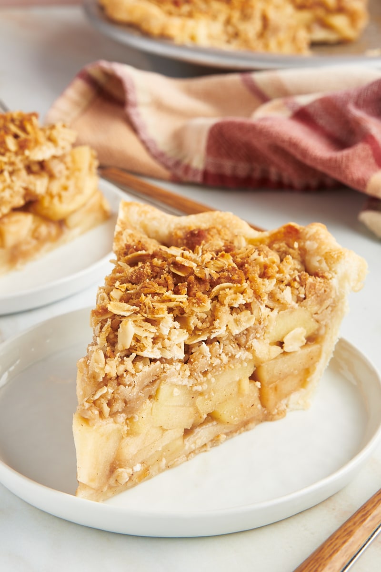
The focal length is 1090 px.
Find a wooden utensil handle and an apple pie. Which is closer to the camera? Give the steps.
Wooden utensil handle: at (156, 191), depth: about 56.3 cm
Apple pie: at (201, 339), depth: about 36.4 cm
Compare the depths: 36.4 < 56.3
Answer: apple pie
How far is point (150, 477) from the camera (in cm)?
36.7
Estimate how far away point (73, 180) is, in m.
0.527
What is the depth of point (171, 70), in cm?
70.7
